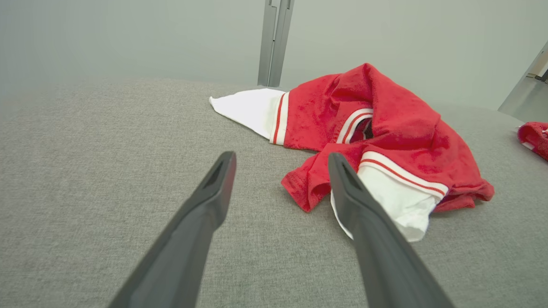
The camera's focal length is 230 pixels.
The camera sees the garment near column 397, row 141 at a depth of 8.6 in.
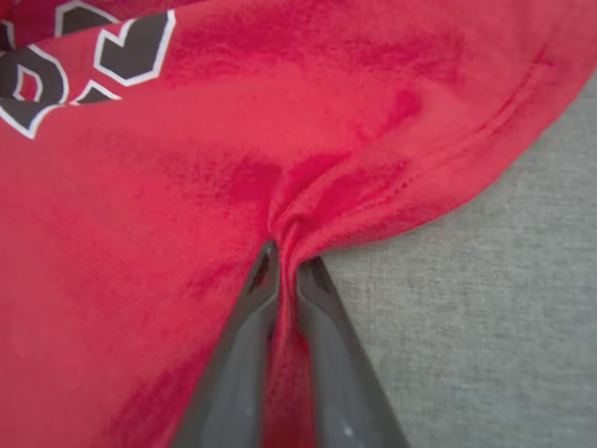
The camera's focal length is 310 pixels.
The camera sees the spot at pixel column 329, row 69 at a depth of 4.5 in.
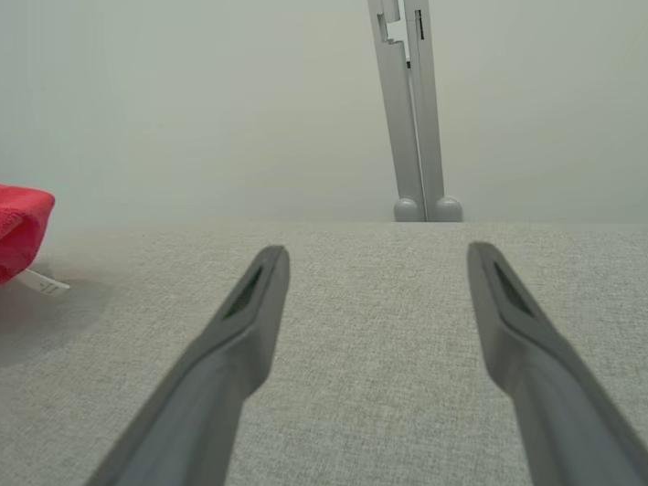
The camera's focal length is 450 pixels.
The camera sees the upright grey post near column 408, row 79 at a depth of 23.2 in.
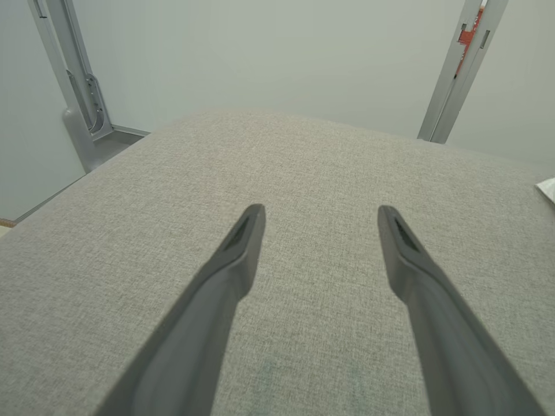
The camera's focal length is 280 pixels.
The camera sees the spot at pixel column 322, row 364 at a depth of 6.3 in.
